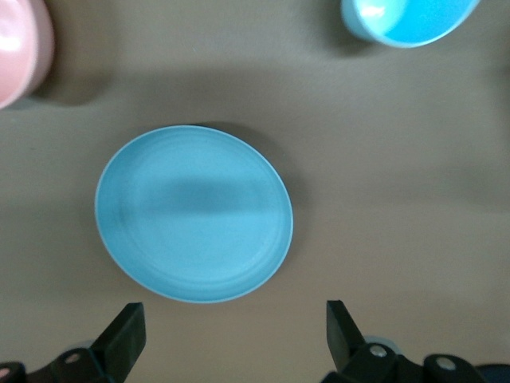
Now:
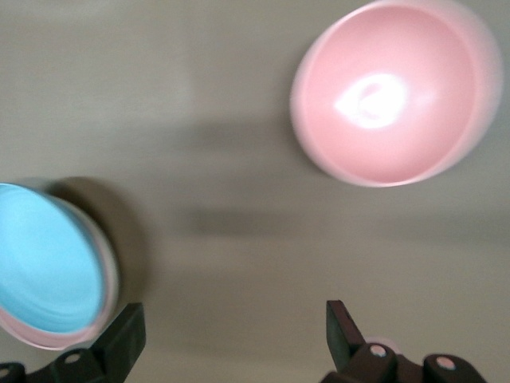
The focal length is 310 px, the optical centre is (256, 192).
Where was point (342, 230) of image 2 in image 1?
[25, 162]
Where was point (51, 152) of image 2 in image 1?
out of view
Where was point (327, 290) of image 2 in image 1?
[33, 221]
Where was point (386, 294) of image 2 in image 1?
[84, 219]
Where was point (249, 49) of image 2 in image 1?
out of view
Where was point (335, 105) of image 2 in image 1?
out of view
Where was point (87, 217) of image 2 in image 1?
out of view
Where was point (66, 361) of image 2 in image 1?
on the gripper
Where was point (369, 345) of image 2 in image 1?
on the gripper
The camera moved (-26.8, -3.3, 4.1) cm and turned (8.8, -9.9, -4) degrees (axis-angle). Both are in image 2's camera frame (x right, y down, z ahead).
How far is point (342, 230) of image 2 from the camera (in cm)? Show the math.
Same point in image 1: (25, 162)
Lens distortion: small
With the camera's turn undone = (25, 162) rotated by (-8.8, 9.9, 4) degrees = (101, 198)
Parallax in x = 101 - 342 = -241 px
Pixels from centre = 101 - 256 = -155 px
Depth = (focal length · move right - pixels from centre · move ahead) / parallax = (310 · (-26.8) - (-155) · 4.1) / (-241) = (-8308 - (-635.5)) / (-241) = -7672.5 / (-241) = 31.8 cm
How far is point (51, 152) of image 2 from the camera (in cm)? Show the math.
Same point in image 1: out of view, so can't triangulate
Depth ≈ 37.3 cm
